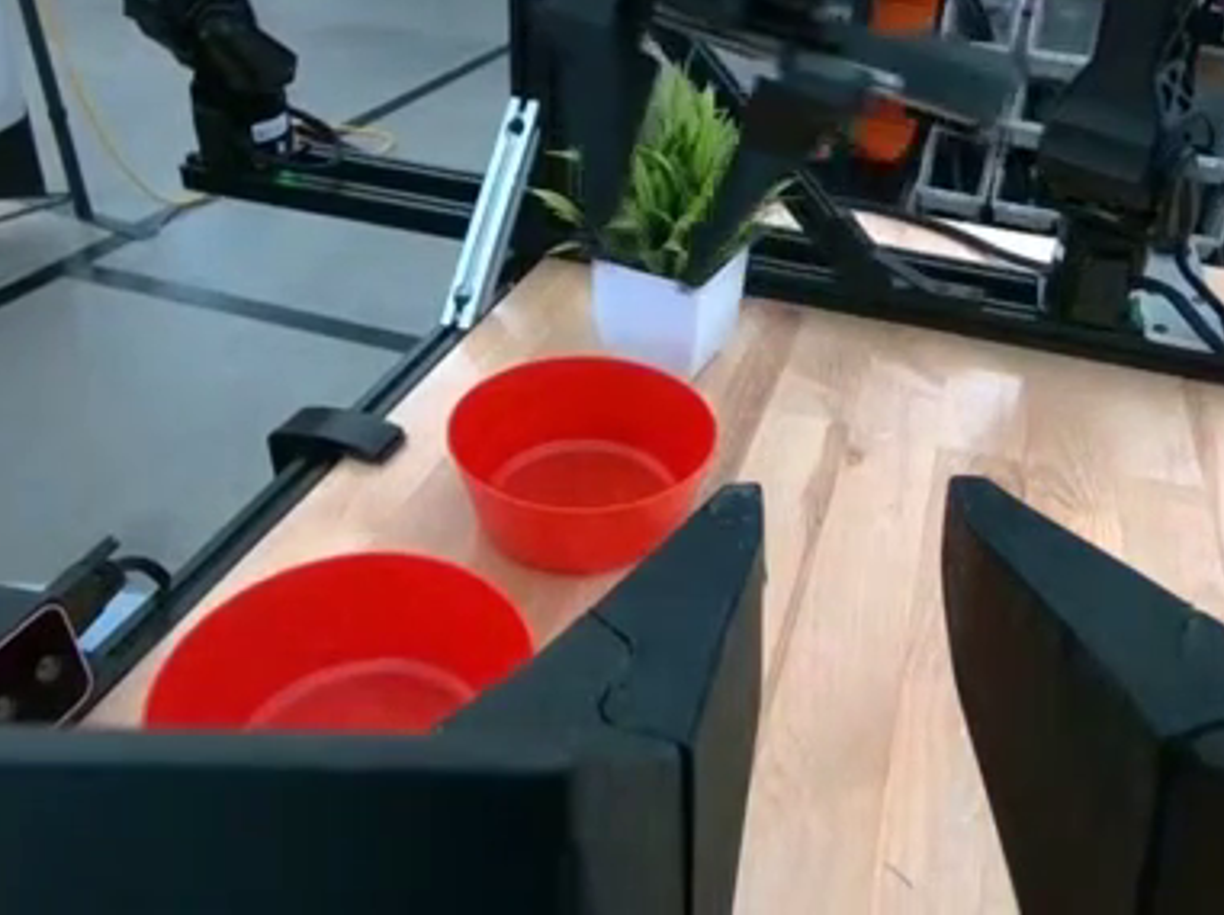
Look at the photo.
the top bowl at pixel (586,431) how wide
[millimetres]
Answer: Probably around 112 millimetres.
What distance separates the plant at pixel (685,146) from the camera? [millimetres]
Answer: Approximately 523 millimetres.
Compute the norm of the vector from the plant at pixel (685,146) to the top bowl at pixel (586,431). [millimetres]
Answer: 151 millimetres or so.
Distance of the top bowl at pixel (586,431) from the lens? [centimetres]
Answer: Approximately 52.0 centimetres.
